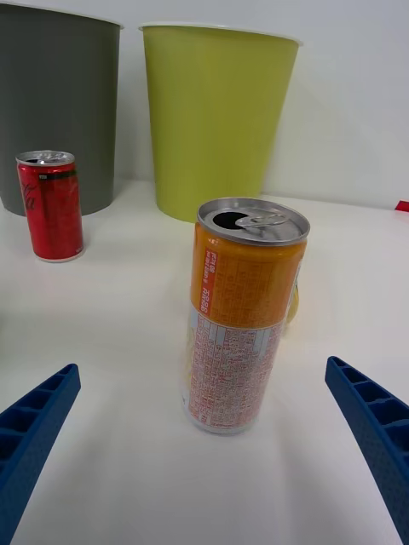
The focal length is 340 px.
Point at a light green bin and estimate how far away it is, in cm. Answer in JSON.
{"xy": [214, 120], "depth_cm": 39.5}
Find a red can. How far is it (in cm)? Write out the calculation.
Position in the image: (51, 205)
Opposite edges: (43, 151), (62, 261)
Span in pixels = sqrt((62 - 43)^2 + (261 - 151)^2) = 112 px
Physical span: about 11.2 cm
Depth = focal length * physical span / span in pixels = 340 * 11.2 / 112 = 34.0 cm
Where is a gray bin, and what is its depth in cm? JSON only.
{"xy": [54, 107], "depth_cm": 37.3}
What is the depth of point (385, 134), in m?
0.549
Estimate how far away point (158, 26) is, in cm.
35.9
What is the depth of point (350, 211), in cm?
57.9
